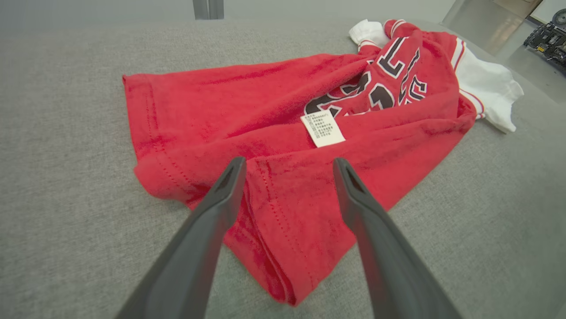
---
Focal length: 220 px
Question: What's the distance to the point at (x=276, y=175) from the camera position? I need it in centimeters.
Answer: about 12.9 cm

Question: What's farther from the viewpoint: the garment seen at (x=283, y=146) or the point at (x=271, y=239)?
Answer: the garment seen at (x=283, y=146)

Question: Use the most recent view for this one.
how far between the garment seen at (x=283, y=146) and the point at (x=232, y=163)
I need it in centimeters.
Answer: about 5.0 cm

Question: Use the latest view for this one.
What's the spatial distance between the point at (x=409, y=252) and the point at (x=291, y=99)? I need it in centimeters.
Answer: about 13.5 cm

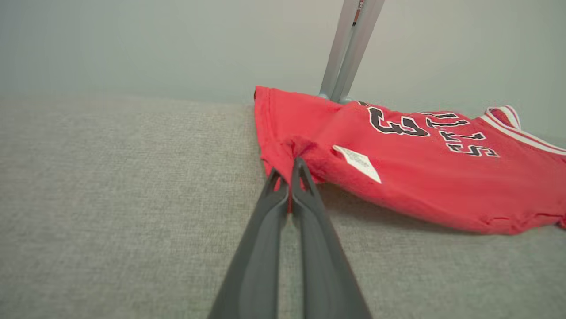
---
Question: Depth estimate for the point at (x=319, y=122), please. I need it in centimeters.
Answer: about 20.9 cm

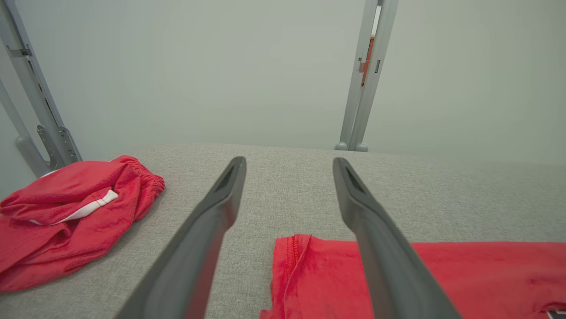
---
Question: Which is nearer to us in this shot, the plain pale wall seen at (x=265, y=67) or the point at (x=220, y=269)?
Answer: the point at (x=220, y=269)

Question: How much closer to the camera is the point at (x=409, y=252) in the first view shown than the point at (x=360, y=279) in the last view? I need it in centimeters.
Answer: 12.0 cm

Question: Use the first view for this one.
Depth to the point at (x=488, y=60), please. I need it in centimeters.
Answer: about 39.5 cm

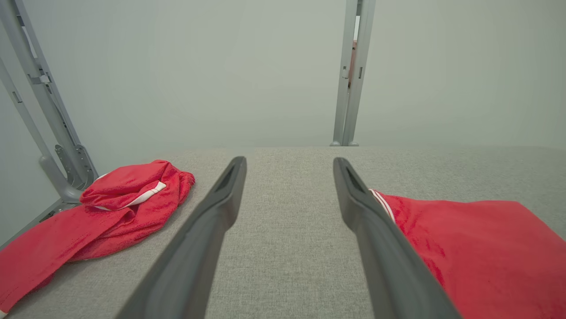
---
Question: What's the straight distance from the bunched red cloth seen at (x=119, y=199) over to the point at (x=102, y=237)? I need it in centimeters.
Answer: about 4.6 cm

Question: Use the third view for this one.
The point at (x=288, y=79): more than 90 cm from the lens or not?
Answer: no

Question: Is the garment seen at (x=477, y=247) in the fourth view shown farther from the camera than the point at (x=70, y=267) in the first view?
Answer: yes

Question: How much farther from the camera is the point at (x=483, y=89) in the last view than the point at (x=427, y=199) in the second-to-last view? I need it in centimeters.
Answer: 41.0 cm

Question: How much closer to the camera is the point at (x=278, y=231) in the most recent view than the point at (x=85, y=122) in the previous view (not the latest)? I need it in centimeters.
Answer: 46.1 cm

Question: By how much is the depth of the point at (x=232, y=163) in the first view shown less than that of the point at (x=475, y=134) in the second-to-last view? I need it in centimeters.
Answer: 56.8 cm

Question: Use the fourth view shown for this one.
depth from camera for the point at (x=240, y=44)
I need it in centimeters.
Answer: about 64.7 cm

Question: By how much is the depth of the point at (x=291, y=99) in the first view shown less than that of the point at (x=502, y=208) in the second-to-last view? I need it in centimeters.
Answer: 10.1 cm

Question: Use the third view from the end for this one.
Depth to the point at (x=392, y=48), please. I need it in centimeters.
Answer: about 46.2 cm

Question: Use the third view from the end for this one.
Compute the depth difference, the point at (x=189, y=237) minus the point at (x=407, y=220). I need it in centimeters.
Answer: about -2.7 cm

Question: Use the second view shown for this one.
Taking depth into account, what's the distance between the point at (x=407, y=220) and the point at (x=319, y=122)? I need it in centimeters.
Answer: about 11.0 cm

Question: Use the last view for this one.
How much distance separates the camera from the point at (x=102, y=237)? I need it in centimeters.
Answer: about 24.2 cm

